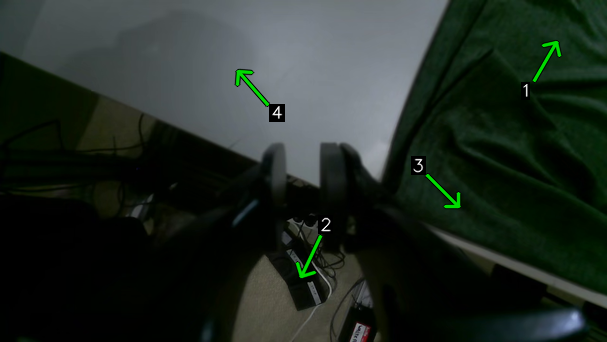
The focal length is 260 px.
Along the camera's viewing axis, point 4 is 17.1 cm out.
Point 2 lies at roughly 85.2 cm from the camera.
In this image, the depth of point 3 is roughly 16.9 cm.
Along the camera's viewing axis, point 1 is 17.7 cm out.
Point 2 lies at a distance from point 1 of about 82.5 cm.
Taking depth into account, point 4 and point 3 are 17.1 cm apart.
